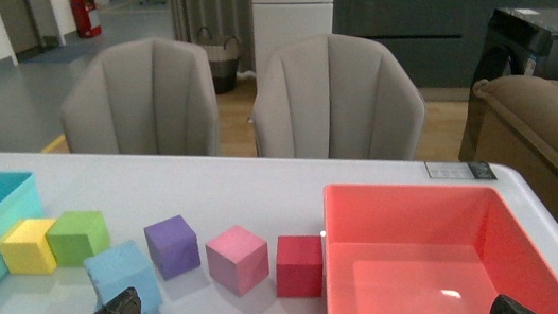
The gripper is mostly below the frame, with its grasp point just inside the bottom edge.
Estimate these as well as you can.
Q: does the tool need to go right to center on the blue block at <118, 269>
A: No.
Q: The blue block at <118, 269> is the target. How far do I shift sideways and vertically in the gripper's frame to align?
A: 19.6 centimeters to the left / 23.2 centimeters down.
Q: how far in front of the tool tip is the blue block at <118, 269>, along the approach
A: About 31.1 centimeters.
